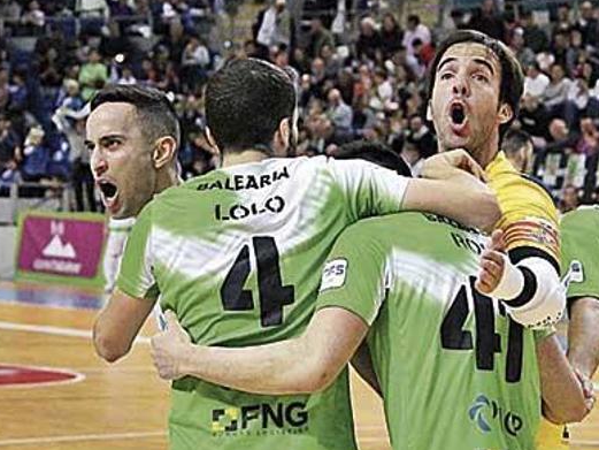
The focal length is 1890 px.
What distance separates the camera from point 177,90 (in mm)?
31852

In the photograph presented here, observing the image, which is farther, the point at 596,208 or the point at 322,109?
the point at 322,109

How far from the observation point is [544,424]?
5002mm

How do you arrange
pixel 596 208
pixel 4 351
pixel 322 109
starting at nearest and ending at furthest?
pixel 596 208 < pixel 4 351 < pixel 322 109

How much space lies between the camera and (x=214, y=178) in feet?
14.4

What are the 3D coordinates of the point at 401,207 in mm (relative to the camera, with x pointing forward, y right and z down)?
(4243, 230, -39)

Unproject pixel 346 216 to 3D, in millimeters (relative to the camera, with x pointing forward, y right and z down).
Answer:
(4343, 108, -19)

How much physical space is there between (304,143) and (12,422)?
1433cm

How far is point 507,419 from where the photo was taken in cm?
408

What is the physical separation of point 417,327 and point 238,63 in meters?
0.74

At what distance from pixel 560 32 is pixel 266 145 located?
76.9 feet

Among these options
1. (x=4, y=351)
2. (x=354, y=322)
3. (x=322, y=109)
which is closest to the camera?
(x=354, y=322)

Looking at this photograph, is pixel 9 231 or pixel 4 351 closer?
pixel 4 351

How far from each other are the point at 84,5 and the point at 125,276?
110 ft

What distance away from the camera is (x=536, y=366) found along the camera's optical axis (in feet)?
13.7

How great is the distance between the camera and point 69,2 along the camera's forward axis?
37644 mm

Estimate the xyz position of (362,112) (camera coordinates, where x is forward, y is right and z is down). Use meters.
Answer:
(28.17, 0.94, -1.68)

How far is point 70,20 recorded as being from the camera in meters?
36.5

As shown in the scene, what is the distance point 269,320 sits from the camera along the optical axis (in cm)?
427

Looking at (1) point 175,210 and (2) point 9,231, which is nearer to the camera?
(1) point 175,210

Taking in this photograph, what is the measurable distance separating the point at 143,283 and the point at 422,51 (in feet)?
83.4

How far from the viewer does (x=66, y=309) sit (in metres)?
24.2

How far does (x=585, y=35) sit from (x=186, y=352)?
2377cm
